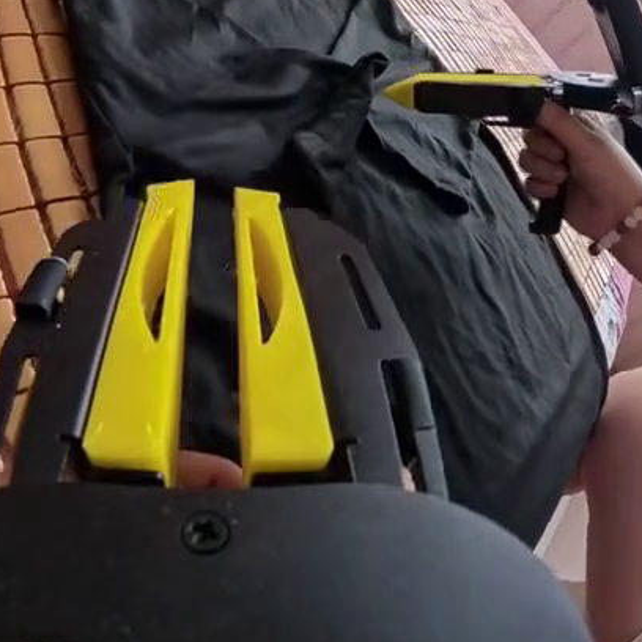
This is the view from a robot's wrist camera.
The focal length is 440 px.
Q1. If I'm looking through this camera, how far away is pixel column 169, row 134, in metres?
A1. About 0.223 metres

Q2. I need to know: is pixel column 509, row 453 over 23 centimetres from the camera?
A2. Yes

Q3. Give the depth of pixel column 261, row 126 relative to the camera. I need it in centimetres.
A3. About 27.0 centimetres

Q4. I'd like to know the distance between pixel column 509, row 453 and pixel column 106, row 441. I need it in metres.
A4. About 0.314 metres

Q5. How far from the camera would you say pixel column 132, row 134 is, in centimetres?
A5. About 20.7 centimetres

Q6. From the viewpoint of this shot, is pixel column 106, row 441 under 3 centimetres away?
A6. No

